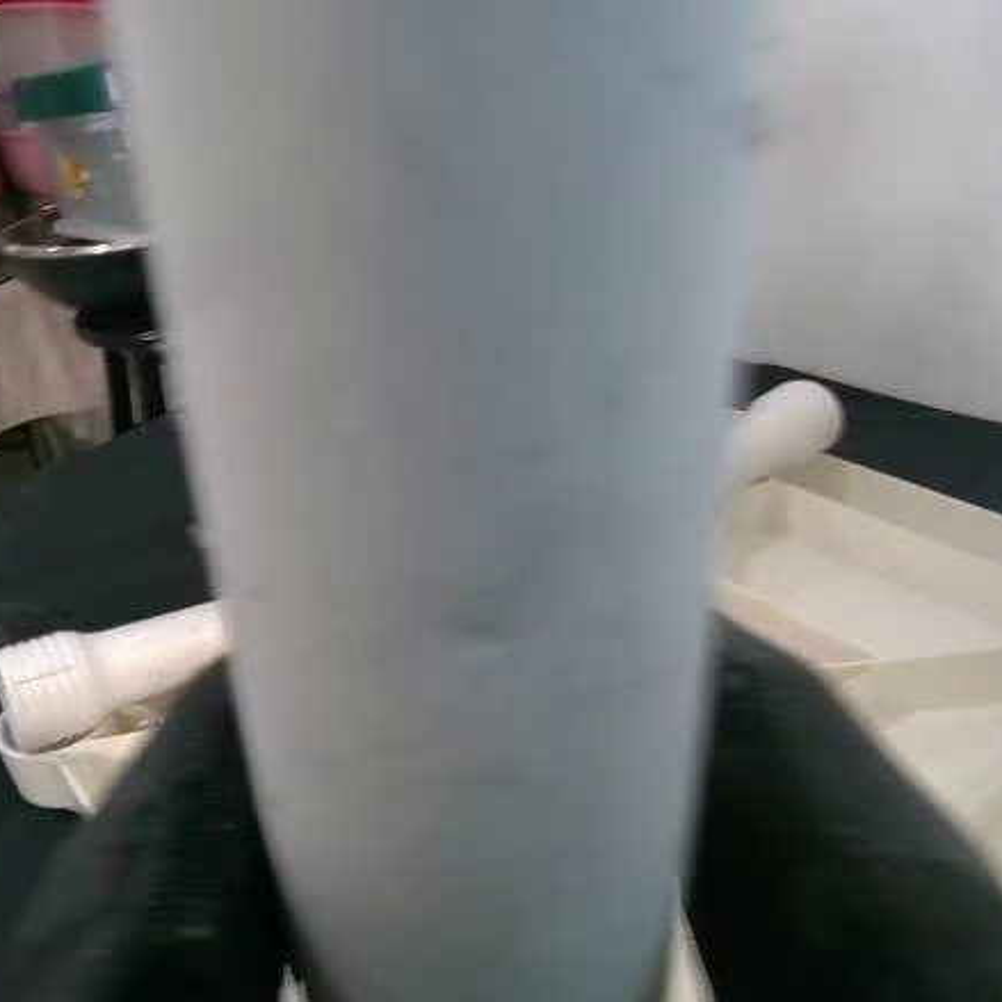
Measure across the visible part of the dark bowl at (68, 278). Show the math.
Actual size ≈ 7.5 cm
Endpoints: (58, 303), (84, 239)
Size in the image = √((84 - 58)² + (303 - 239)²) = 69 px
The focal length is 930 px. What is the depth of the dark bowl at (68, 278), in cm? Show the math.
Distance from the camera = focal length · actual size / size in the image = 930 · 7.5 / 69 = 101.1 cm
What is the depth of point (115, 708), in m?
0.390
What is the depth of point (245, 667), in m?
0.061
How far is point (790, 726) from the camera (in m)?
0.068
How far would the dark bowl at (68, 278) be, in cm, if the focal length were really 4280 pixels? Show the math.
Distance from the camera = focal length · actual size / size in the image = 4280 · 7.5 / 69 = 465.2 cm
